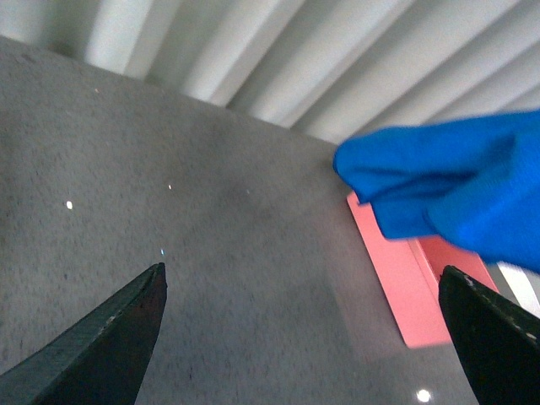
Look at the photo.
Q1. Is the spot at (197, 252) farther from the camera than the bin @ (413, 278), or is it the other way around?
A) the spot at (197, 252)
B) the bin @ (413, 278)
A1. B) the bin @ (413, 278)

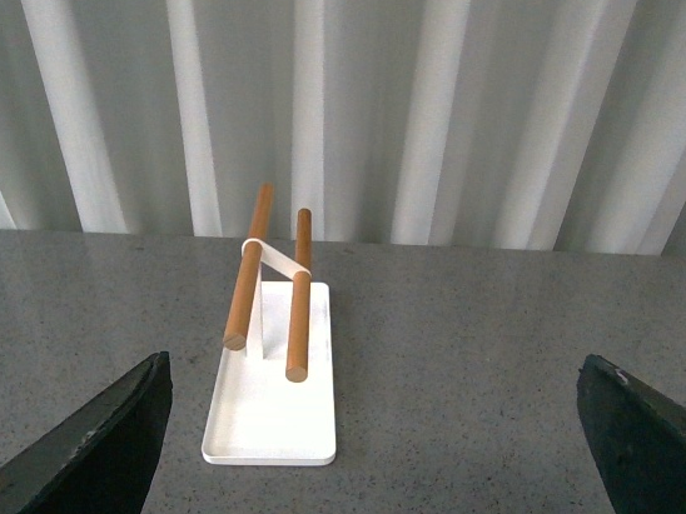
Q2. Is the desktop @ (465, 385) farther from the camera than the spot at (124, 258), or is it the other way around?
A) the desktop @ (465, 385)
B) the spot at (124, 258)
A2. B) the spot at (124, 258)

